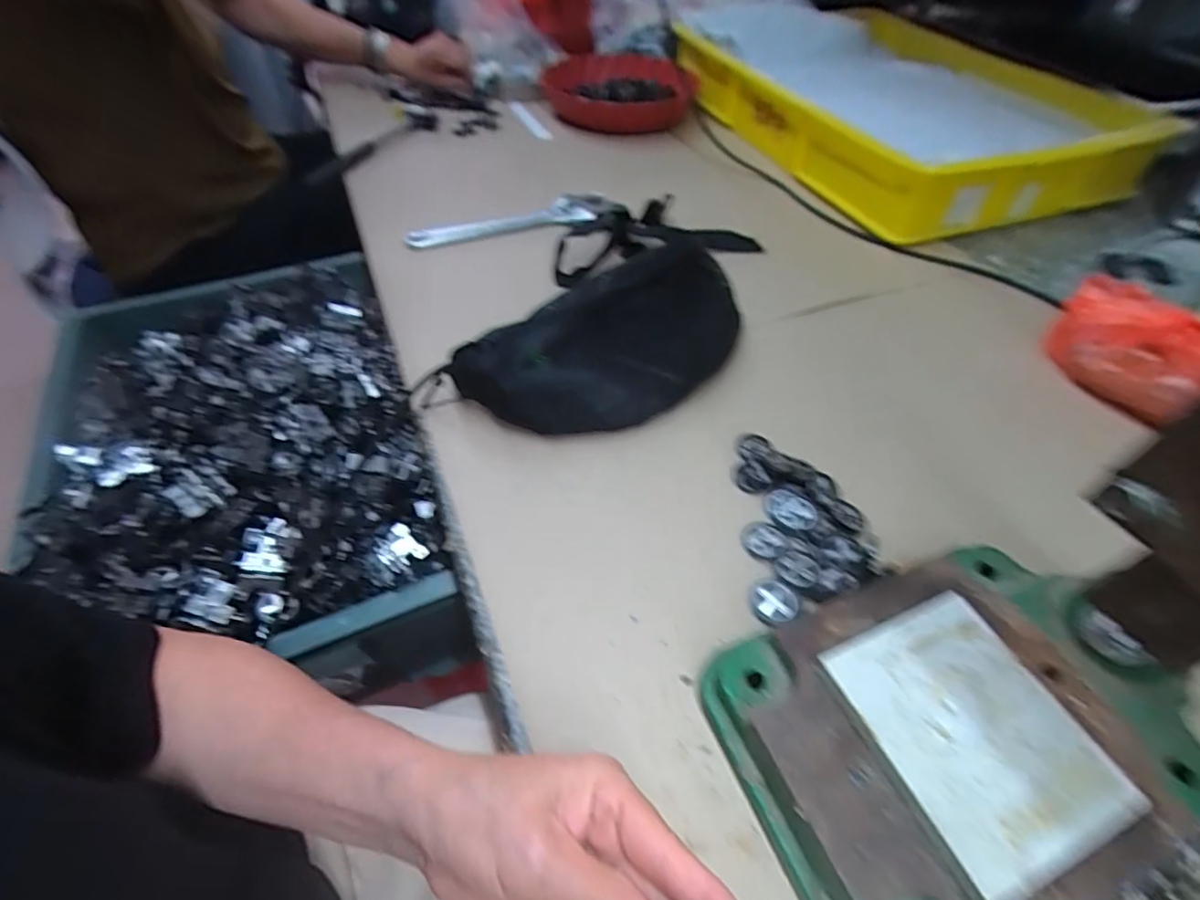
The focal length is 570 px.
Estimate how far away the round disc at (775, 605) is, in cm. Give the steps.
Endpoints: (749, 603), (801, 603)
Physical span ≈ 3.2 cm
Span in pixels = 801 - 749 = 52 px
Distance = focal length * physical span / span in pixels = 570 * 3.2 / 52 = 35.1 cm
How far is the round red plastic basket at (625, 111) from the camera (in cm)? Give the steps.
Endpoints: (540, 89), (692, 89)
Physical span ≈ 23.8 cm
Span in pixels = 692 - 540 = 152 px
Distance = focal length * physical span / span in pixels = 570 * 23.8 / 152 = 89.2 cm
